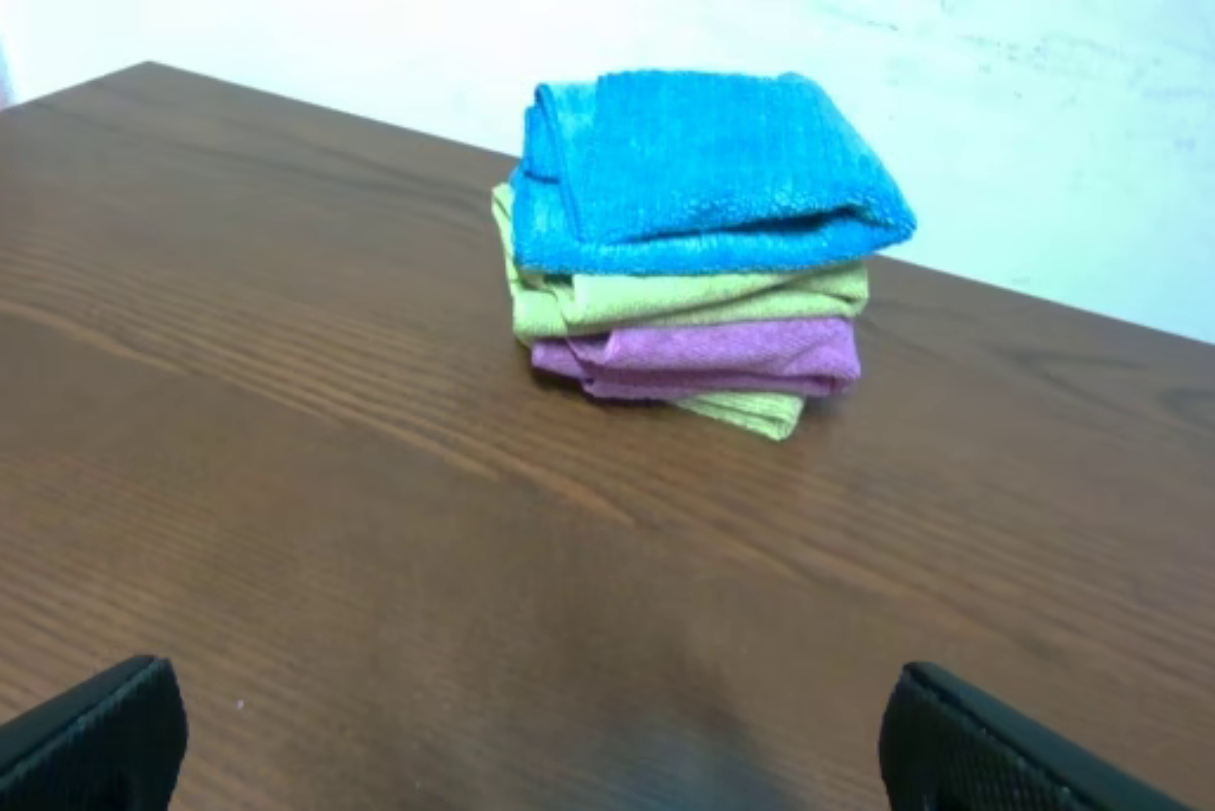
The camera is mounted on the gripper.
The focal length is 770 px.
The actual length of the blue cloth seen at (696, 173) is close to 6.3 inches.
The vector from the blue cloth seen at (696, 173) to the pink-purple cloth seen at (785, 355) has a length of 3.5 inches.
